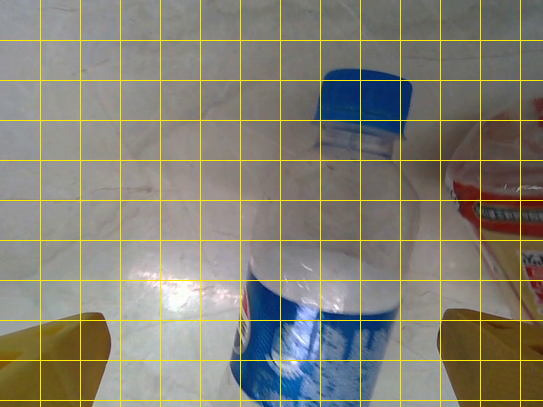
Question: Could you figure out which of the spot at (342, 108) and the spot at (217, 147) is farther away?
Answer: spot at (217, 147)

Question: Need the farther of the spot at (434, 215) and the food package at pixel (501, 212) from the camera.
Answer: spot at (434, 215)

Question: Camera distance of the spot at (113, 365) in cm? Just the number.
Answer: 17.8

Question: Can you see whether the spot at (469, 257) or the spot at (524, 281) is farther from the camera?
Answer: spot at (469, 257)

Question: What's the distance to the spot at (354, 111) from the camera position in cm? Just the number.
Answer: 10.2

